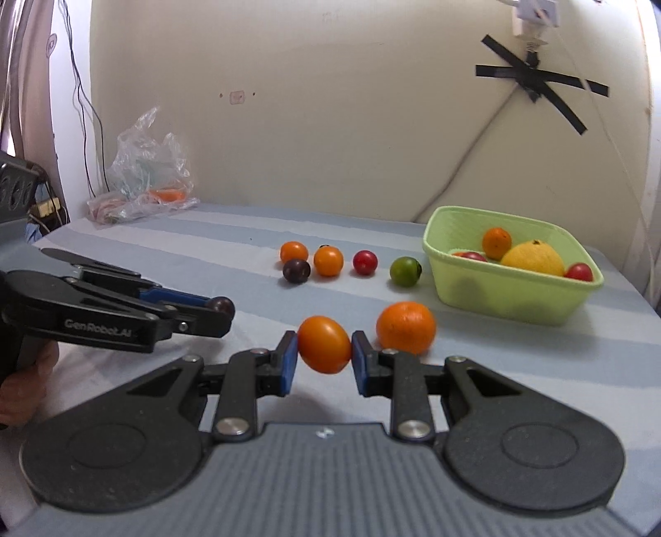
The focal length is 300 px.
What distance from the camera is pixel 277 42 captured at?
0.439 meters

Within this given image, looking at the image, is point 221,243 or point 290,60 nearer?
point 221,243

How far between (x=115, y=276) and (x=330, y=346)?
15.8cm

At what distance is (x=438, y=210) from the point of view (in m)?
0.346

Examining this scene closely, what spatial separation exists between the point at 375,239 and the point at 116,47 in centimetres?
86.9

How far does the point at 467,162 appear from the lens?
42.5 cm

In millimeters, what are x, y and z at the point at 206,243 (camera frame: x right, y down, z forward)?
(-161, -29, 410)

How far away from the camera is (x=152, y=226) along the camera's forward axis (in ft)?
1.652

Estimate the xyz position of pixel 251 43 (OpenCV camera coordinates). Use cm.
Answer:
(-13.1, -41.1, 45.3)

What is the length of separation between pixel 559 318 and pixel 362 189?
379 millimetres

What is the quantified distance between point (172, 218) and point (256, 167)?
191 millimetres

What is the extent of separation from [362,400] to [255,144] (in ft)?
1.672

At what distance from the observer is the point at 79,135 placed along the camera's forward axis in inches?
25.97

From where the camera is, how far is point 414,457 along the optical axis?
4.6cm

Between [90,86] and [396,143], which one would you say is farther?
[90,86]

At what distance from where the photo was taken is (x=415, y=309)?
203 mm

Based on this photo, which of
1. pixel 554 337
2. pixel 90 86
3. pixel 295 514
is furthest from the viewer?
pixel 90 86

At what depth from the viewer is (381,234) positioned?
43.5 centimetres

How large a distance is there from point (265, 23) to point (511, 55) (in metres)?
0.421

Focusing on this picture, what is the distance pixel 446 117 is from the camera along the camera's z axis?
0.407 meters

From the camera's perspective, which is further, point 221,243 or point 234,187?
point 234,187

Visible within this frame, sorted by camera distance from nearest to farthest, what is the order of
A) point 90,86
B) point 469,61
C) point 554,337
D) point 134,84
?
1. point 554,337
2. point 469,61
3. point 134,84
4. point 90,86

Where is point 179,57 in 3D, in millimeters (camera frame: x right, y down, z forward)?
(-313, -457, 510)
